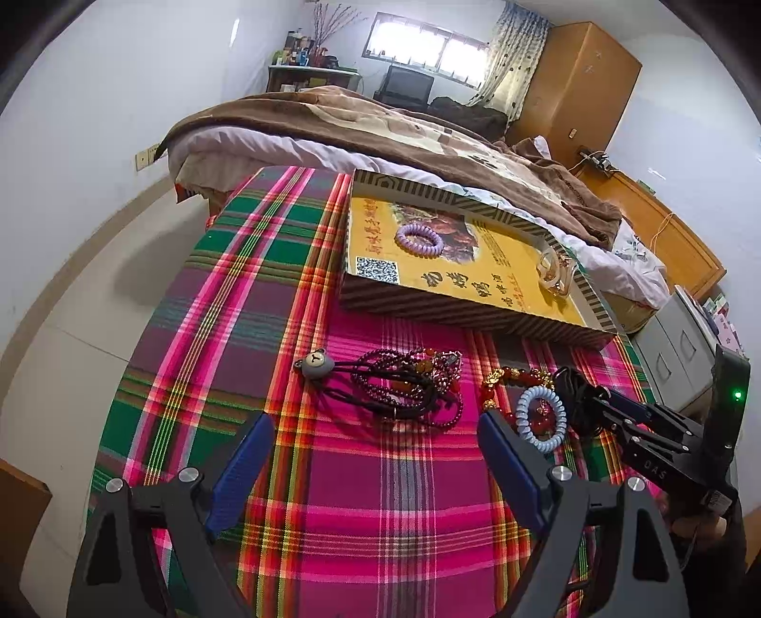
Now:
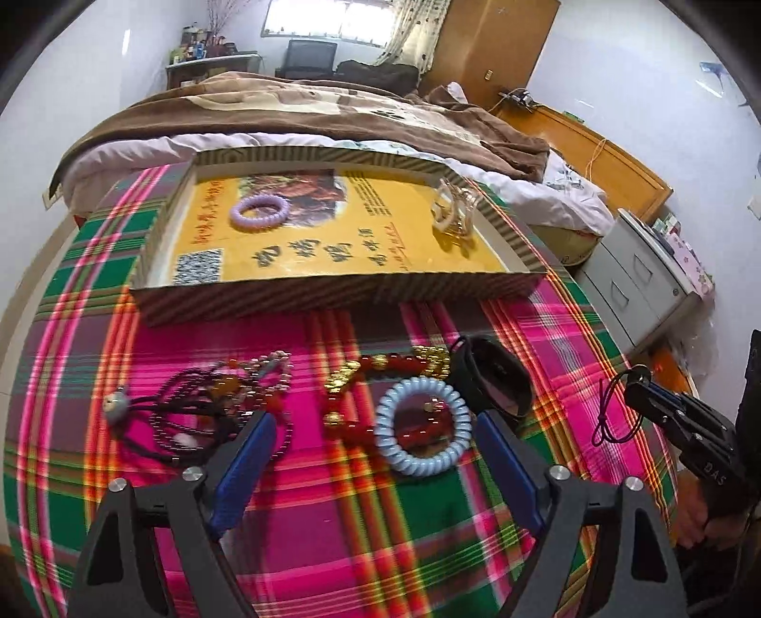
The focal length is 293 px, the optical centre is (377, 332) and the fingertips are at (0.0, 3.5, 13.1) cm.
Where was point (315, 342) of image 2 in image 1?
[472, 351]
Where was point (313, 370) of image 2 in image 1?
[472, 369]
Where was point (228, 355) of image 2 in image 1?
[411, 346]
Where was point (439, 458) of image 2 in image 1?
[549, 442]
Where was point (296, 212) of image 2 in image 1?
[446, 248]
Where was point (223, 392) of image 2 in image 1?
[423, 371]
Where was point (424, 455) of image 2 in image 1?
[542, 439]
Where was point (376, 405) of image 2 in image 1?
[516, 401]
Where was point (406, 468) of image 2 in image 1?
[532, 444]
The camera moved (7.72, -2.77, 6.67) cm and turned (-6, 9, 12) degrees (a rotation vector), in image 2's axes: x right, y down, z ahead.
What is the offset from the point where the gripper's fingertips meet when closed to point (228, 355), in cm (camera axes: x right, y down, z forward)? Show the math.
Same point in image 1: (411, 346)
Lens distortion: too large to triangulate
Depth by eye ≈ 15.2 cm
Right of the camera ≈ -8.5 cm
Down from the camera ≈ 1.3 cm
Offset = (right, down, depth) − fingertips = (-8.5, 1.3, 15.2) − (0.0, 3.5, 13.1) = (-8.5, -2.2, 2.1) cm
Between the fingers? no
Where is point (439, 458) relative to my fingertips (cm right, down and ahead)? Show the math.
Same point in image 1: (549, 442)
Lens distortion: too large to triangulate
Depth by eye ≈ 13.9 cm
Right of the camera ≈ 3.2 cm
Down from the camera ≈ 6.5 cm
Offset = (right, down, depth) − fingertips = (3.2, 6.5, 13.9) − (0.0, 3.5, 13.1) = (3.2, 3.0, 0.8) cm
Between the fingers? no
